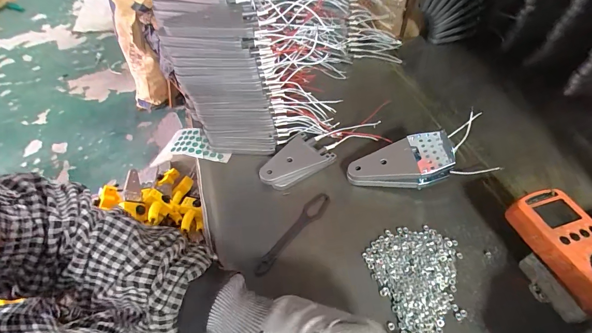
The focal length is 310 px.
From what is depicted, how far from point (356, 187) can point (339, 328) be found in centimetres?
24.3

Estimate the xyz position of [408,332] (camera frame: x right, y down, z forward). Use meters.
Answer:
(0.120, 0.177, 0.331)

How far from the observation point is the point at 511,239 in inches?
15.68

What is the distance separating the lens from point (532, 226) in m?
0.343

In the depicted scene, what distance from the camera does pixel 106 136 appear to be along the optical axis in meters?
1.879

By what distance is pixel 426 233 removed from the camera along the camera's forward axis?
0.403m

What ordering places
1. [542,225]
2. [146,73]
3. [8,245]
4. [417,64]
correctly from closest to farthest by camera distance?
[8,245], [542,225], [417,64], [146,73]

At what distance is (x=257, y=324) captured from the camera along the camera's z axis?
25.9cm

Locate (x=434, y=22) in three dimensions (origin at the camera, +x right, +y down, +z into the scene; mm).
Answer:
(297, -308, 666)

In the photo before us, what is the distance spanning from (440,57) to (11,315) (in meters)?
0.777

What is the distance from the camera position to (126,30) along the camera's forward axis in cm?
167.1

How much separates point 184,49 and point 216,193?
204mm

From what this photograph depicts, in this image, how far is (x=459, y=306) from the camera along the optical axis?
1.138 feet

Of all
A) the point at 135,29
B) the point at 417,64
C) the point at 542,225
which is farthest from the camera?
the point at 135,29

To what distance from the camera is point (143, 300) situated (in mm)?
303

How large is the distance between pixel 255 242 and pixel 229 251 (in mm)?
35

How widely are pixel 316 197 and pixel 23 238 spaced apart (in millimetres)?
317

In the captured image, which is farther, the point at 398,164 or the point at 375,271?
the point at 398,164

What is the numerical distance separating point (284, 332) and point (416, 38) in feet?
2.233

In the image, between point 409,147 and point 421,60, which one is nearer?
point 409,147

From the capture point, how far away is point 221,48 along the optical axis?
36.2 centimetres

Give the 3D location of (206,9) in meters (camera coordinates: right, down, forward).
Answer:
(-0.114, -0.199, 0.393)

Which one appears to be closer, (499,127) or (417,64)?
(499,127)
